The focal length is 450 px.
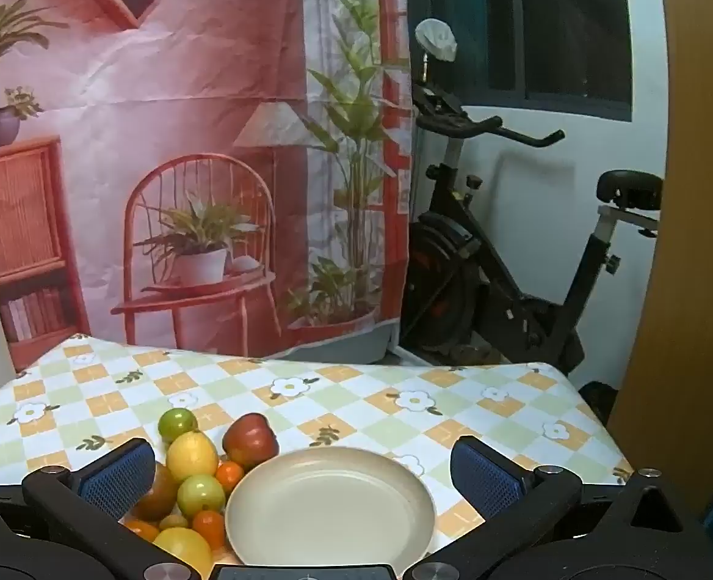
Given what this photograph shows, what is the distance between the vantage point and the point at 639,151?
1177mm

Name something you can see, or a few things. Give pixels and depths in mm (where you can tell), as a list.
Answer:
- wooden panel [709, 274]
- empty beige plate [330, 509]: 409 mm
- lemon [191, 455]: 409 mm

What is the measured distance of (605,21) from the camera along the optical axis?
118.2 cm

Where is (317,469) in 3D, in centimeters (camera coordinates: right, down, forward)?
(-3.9, 18.9, 45.5)

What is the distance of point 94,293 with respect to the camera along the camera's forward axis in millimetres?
940

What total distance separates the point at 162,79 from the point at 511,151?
47.27 inches

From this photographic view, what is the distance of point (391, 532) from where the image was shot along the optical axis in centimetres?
38.3

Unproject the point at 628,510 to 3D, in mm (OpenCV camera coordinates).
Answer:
(51, 38, 65)

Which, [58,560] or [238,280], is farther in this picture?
[238,280]

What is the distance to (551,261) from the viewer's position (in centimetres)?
150.7

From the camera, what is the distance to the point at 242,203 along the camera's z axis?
44.80 inches

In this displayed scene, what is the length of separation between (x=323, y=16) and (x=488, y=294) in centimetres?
98.9

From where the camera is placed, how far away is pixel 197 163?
3.374 ft

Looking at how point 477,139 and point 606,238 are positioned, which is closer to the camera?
point 606,238

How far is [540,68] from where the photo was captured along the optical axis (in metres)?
1.492

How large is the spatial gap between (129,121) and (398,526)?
961 mm

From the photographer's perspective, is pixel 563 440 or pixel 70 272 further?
pixel 70 272

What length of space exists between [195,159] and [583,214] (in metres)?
1.198
